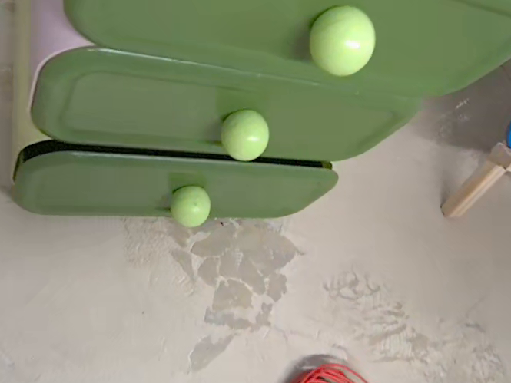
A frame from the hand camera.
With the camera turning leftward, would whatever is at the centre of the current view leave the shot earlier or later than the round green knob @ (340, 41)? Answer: later
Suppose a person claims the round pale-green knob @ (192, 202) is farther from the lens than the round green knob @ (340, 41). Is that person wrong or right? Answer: right
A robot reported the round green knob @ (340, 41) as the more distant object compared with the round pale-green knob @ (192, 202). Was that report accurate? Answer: no
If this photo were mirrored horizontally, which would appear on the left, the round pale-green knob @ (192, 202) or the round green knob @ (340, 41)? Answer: the round green knob
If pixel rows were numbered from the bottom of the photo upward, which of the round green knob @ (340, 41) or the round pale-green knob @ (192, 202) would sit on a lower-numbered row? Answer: the round pale-green knob
